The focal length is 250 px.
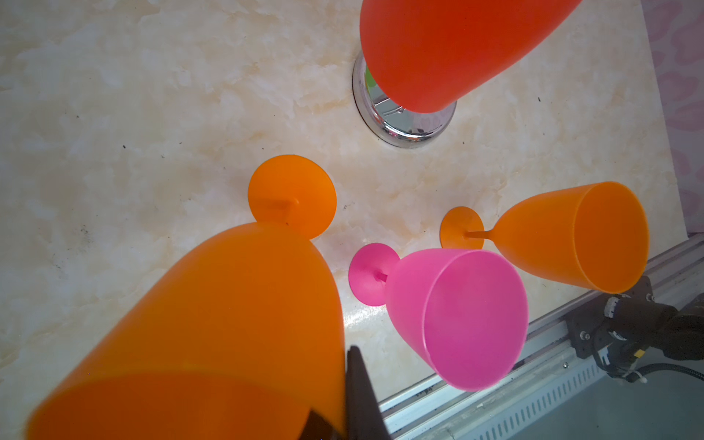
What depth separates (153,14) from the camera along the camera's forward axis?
263mm

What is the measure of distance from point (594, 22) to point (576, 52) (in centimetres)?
7.5

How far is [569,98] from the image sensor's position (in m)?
0.415

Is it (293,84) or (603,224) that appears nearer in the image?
(603,224)

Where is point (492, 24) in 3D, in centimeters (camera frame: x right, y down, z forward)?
(5.8, -7.1, 9.5)

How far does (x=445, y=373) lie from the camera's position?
0.160 meters

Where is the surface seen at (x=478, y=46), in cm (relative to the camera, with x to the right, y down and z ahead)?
(5.8, -6.9, 10.4)

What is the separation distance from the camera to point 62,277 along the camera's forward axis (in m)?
0.236

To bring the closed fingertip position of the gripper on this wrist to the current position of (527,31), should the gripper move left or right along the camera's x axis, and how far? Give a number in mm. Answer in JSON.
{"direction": "right", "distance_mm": 74}

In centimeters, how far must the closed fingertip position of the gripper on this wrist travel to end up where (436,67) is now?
13.2

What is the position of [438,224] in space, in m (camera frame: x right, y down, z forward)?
(0.134, 0.006, 0.343)

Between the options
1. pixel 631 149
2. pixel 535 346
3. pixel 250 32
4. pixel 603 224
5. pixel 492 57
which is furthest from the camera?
pixel 631 149

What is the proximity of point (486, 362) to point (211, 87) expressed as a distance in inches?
13.94

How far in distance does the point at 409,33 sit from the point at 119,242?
308mm

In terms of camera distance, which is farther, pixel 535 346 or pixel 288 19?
pixel 535 346

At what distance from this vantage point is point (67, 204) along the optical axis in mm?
239

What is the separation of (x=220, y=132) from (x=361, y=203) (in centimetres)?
18.1

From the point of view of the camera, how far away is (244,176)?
0.921ft

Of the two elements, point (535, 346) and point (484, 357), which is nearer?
point (484, 357)

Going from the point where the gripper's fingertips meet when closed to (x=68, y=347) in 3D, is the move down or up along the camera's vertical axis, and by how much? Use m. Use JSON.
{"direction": "down", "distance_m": 0.063}

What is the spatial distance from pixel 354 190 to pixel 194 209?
7.22 inches

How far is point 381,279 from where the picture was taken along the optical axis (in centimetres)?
30.7

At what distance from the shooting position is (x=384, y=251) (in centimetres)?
32.0

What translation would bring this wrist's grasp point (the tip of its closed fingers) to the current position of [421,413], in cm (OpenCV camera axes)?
(10.7, 19.0, 23.4)

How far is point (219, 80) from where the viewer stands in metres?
0.277

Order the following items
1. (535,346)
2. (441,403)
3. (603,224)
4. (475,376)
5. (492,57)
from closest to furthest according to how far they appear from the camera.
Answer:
(492,57) → (475,376) → (603,224) → (441,403) → (535,346)

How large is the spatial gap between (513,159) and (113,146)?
51.6 centimetres
